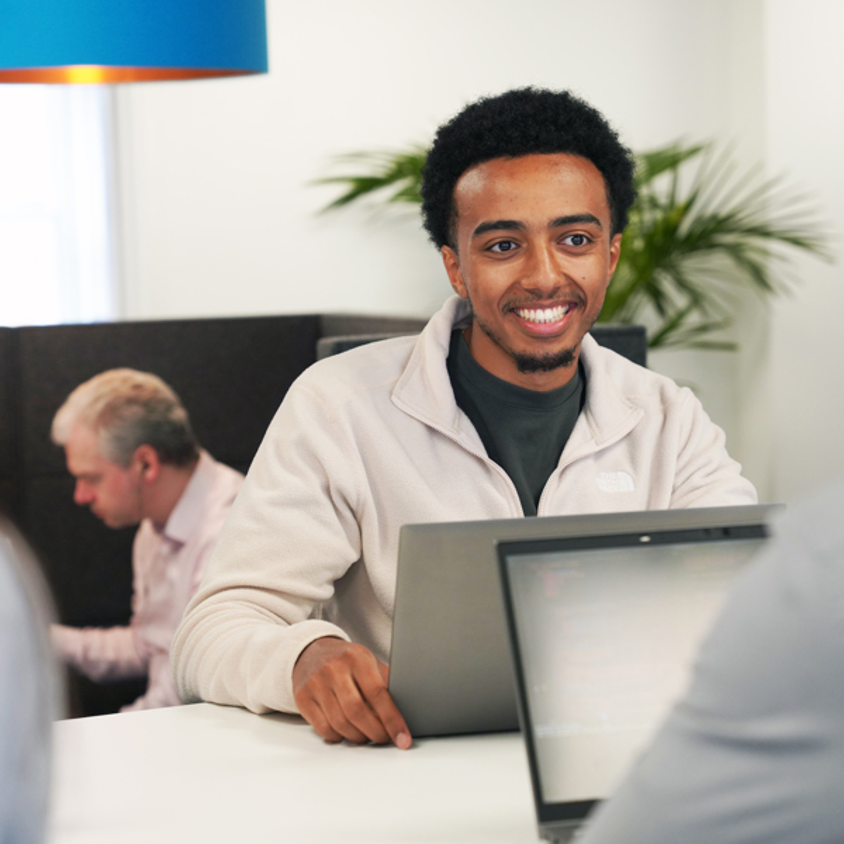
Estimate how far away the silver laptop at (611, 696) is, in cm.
156.0
